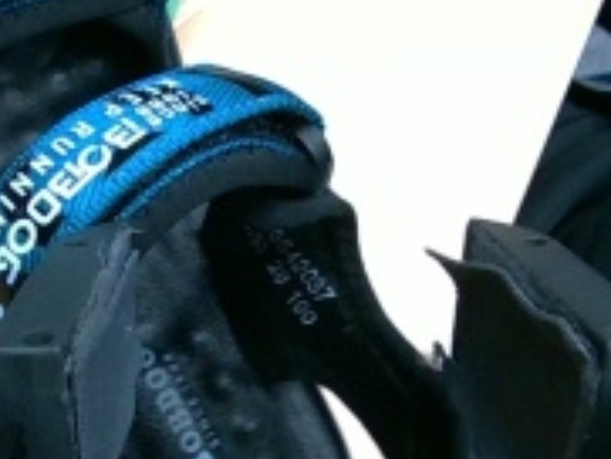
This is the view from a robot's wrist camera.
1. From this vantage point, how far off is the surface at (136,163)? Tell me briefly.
Roughly 12.5 centimetres.
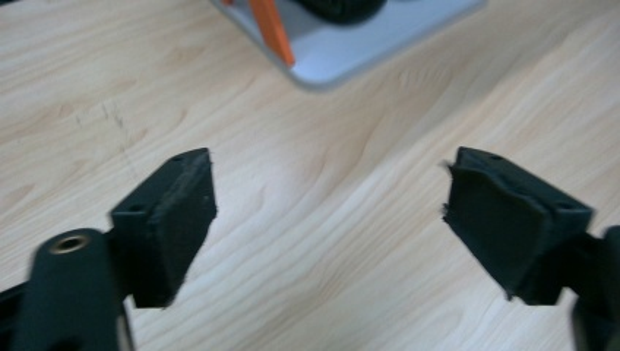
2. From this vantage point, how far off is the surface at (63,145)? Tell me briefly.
Roughly 23.7 centimetres.
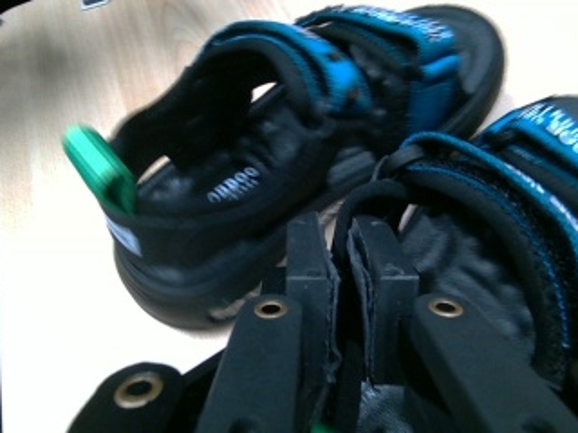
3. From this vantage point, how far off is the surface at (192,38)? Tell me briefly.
Roughly 25.7 centimetres.
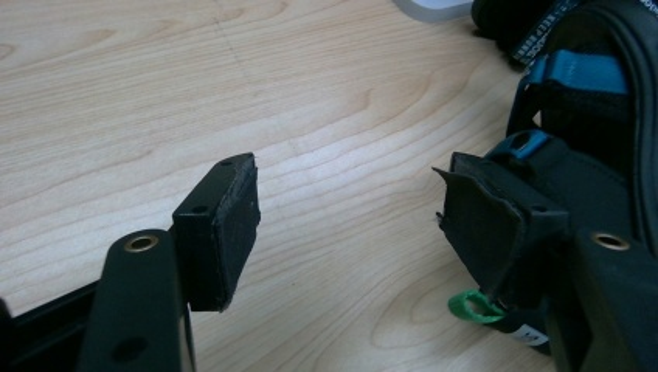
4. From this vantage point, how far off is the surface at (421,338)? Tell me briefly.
Roughly 15.1 centimetres.
